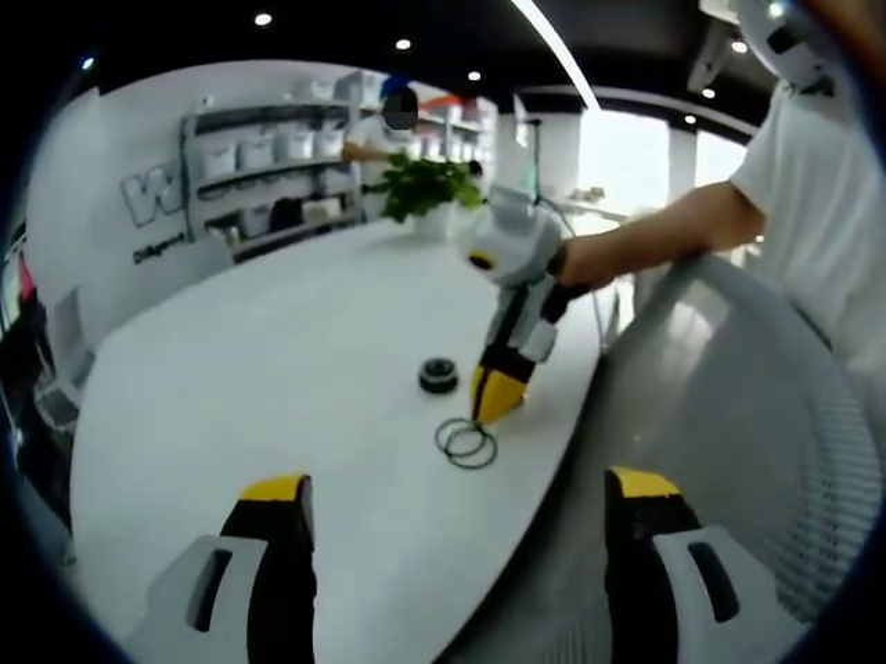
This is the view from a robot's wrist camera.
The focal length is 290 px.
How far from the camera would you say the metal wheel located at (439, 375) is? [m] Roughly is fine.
The depth is 0.30 meters.
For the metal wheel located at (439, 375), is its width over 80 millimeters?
nope
